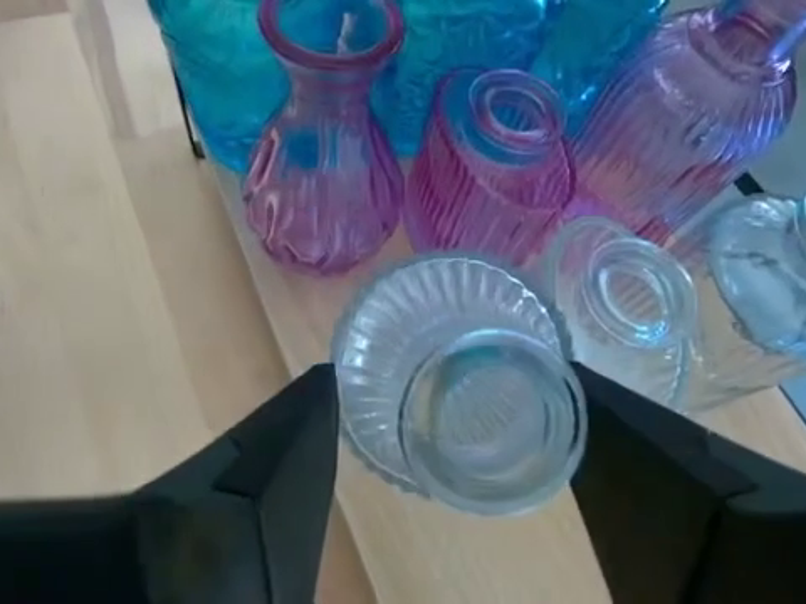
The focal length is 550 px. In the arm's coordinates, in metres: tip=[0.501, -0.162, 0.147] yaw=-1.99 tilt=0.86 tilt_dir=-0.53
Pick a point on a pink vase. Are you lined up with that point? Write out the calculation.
Pink vase: at (694, 109)
Where the gripper would land if lowered vertically: (442, 395)
Gap right in the image ~ 0.084 m
Gap up in the image ~ 0.097 m
Image right, in the arm's axes = (cos(yaw), sin(yaw)) = (cos(-1.99), sin(-1.99)) = (-0.407, -0.913)
Image up, in the arm's axes = (-sin(yaw), cos(yaw)) = (0.913, -0.407)
Move = gap right * image right + gap up * image up = 0.084 * (-0.407, -0.913) + 0.097 * (0.913, -0.407) = (0.054, -0.116) m
Target = tip + move = (0.501, -0.162) + (0.054, -0.116) = (0.555, -0.278) m
Distance to move = sqrt(0.054**2 + (-0.116)**2) = 0.128 m
Lined up (within 0.02 m)? 0.128 >= 0.02, so no
